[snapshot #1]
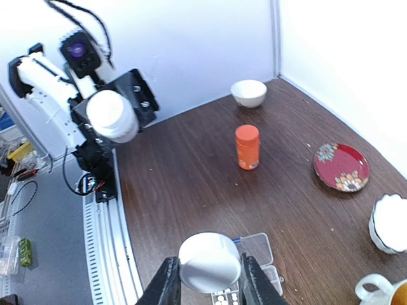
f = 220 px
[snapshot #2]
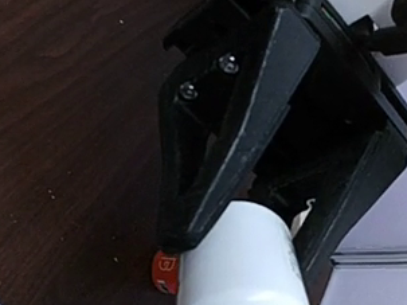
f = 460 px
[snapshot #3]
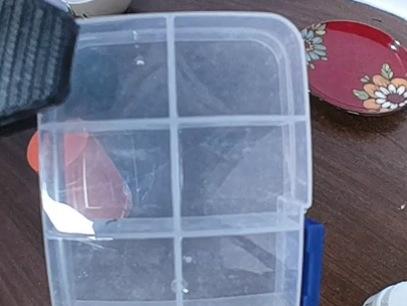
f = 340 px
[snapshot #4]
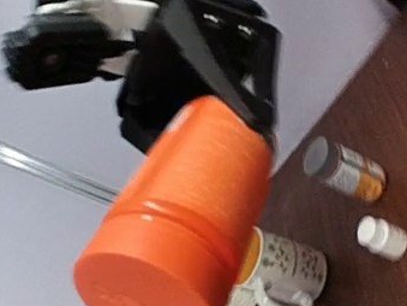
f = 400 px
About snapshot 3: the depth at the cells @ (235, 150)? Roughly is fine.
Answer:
The camera is 8 cm from the cells @ (235, 150).
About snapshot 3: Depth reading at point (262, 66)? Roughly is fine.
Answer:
The depth is 8 cm.
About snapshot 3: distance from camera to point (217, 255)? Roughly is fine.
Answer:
Close to 8 cm.
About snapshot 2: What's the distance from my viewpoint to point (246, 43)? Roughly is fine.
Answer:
Maybe 14 cm.
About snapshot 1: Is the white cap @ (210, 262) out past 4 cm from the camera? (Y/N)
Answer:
Y
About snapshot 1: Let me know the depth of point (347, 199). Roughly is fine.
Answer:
It's roughly 42 cm from the lens.
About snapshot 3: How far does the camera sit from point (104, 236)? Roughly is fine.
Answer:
The camera is 8 cm from point (104, 236).
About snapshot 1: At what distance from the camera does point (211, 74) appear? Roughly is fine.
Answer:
78 cm.
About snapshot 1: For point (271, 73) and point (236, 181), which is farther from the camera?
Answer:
Point (271, 73) is more distant.
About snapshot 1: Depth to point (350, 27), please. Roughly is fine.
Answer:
About 44 cm from the camera.
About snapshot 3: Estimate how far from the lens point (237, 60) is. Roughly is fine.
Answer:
It's about 8 cm away.
